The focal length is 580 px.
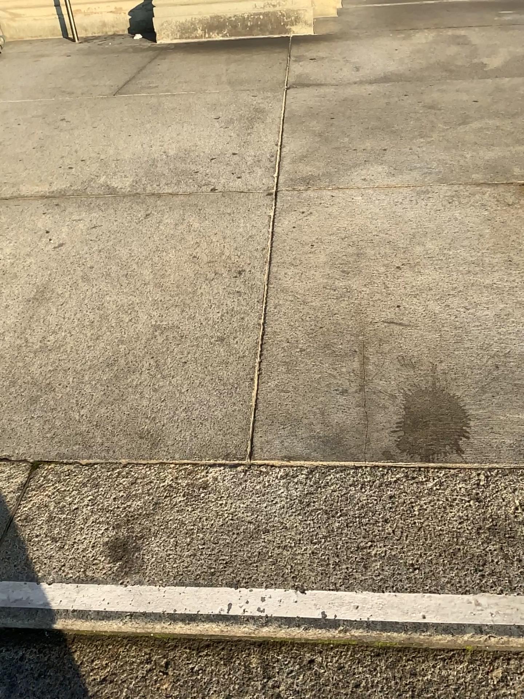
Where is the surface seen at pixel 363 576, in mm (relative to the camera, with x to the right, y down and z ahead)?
(182, 417, 1032)

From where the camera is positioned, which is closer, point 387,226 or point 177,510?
point 177,510

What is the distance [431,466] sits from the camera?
47.4 inches

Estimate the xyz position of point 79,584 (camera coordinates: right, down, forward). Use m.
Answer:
(-0.33, 0.44, 1.05)

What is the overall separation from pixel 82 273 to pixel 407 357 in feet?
3.58

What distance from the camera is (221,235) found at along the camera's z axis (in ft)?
6.76

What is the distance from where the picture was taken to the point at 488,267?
1791mm

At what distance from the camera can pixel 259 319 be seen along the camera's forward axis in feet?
5.43

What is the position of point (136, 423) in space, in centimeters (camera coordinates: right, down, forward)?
(-29, 19, 136)

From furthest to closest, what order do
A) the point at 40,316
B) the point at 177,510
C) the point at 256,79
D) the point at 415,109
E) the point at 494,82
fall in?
the point at 256,79, the point at 494,82, the point at 415,109, the point at 40,316, the point at 177,510

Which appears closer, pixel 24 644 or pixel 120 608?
pixel 120 608

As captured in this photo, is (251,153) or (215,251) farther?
(251,153)

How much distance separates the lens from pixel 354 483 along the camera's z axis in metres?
1.19

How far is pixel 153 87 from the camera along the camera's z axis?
371cm

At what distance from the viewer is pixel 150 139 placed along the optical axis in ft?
9.51

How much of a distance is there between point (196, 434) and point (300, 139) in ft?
6.24

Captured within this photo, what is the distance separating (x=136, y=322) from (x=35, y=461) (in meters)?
0.53

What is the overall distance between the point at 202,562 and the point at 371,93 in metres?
2.97

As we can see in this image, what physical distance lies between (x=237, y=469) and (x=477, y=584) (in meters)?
0.51

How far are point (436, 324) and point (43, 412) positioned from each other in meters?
1.05

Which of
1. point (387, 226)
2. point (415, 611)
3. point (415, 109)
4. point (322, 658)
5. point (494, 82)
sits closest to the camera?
point (415, 611)

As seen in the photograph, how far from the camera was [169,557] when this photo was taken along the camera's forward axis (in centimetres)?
109

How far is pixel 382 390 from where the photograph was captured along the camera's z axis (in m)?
1.40
